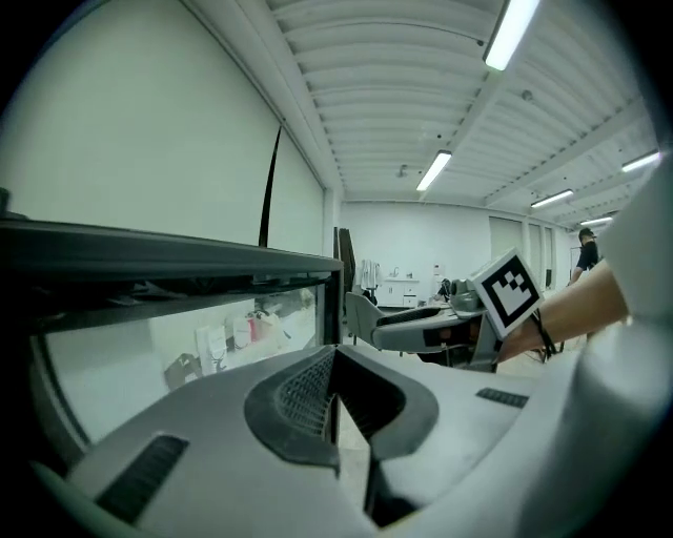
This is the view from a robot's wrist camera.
### Less than 3 metres from the camera: is that where the spot at (x=300, y=132) is? (yes/no)
Yes.

### Depth of the spot at (x=216, y=204) from the viewer in meters? Digits only.
0.82

### Tell me the distance from the viewpoint to the spot at (x=320, y=150). Give it in meters. Digits only.
2.00

### Guess how far the spot at (x=469, y=231) is from the lens. Give it in meters. Digits only.
3.28

